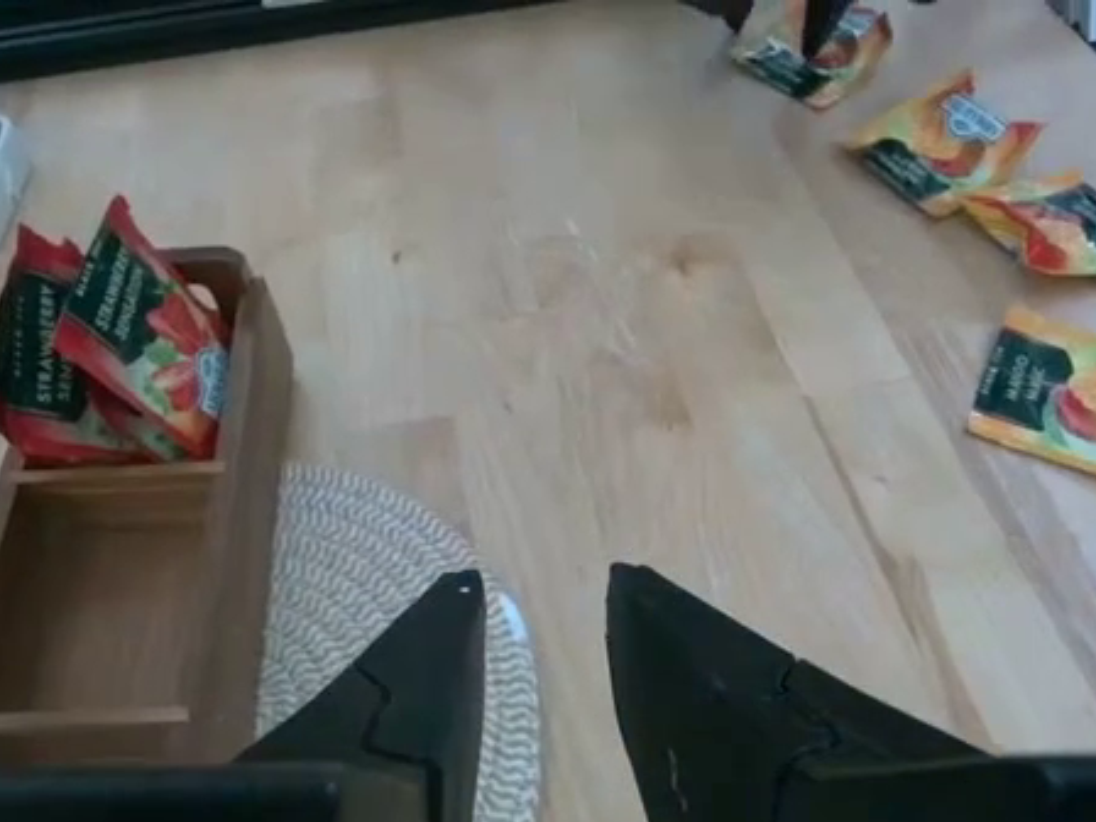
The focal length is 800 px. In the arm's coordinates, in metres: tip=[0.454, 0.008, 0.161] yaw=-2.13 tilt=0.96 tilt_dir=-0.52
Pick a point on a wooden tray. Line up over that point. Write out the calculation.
Wooden tray: pixel (101, 656)
Going straight down, the gripper lands at: (531, 808)
Gap right in the image ≈ -0.143 m
Gap up in the image ≈ 0.047 m
Image right, in the arm's axes = (cos(yaw), sin(yaw)) = (cos(-2.13), sin(-2.13)) = (-0.531, -0.848)
Image up, in the arm's axes = (-sin(yaw), cos(yaw)) = (0.848, -0.531)
Move = gap right * image right + gap up * image up = -0.143 * (-0.531, -0.848) + 0.047 * (0.848, -0.531) = (0.116, 0.096) m
New position = tip + move = (0.454, 0.008) + (0.116, 0.096) = (0.570, 0.104) m
Distance to move = sqrt(0.116^2 + 0.096^2) = 0.151 m
Lined up before the move (within 0.02 m)? 0.151 >= 0.02, so no
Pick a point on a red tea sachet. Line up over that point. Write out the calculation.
Red tea sachet: pixel (140, 331)
Going straight down, the gripper lands at: (531, 808)
Gap right in the image ≈ -0.112 m
Gap up in the image ≈ 0.119 m
Image right, in the arm's axes = (cos(yaw), sin(yaw)) = (cos(-2.13), sin(-2.13)) = (-0.531, -0.848)
Image up, in the arm's axes = (-sin(yaw), cos(yaw)) = (0.848, -0.531)
Move = gap right * image right + gap up * image up = -0.112 * (-0.531, -0.848) + 0.119 * (0.848, -0.531) = (0.160, 0.032) m
New position = tip + move = (0.454, 0.008) + (0.160, 0.032) = (0.614, 0.040) m
Distance to move = sqrt(0.160^2 + 0.032^2) = 0.163 m
Lined up before the move (within 0.02 m)? 0.163 >= 0.02, so no
